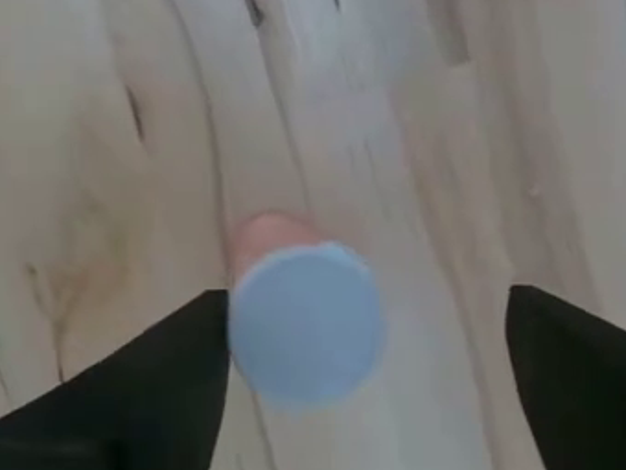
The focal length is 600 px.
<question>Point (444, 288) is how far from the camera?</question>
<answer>About 174 mm</answer>
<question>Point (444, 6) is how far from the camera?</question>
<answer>About 161 mm</answer>
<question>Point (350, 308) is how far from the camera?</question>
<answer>About 104 mm</answer>
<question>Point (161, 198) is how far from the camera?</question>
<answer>About 159 mm</answer>
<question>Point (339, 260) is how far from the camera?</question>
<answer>About 103 mm</answer>
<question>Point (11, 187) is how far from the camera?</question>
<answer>About 153 mm</answer>
